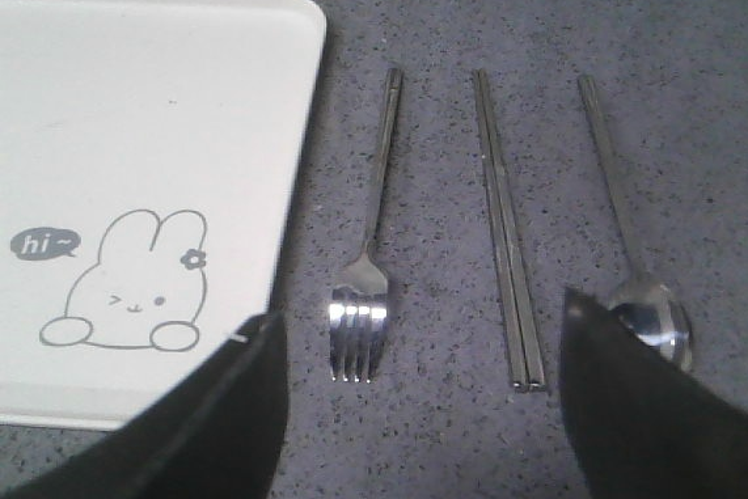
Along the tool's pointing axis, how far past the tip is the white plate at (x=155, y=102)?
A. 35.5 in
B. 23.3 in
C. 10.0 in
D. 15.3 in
C
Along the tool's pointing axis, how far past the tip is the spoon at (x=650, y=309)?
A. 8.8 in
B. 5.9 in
B
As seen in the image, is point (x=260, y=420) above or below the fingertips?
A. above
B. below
B
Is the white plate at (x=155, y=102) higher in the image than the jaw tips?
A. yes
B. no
A
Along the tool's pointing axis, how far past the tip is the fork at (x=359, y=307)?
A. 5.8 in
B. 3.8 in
A
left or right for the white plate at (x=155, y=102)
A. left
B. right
A
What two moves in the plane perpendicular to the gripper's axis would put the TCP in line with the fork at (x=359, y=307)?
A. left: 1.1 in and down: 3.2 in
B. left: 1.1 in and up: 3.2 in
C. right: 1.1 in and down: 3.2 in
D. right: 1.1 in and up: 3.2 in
A
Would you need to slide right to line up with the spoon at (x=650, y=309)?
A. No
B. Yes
B
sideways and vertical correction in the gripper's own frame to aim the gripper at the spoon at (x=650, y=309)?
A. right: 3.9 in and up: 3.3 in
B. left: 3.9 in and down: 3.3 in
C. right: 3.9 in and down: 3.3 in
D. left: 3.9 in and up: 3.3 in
C
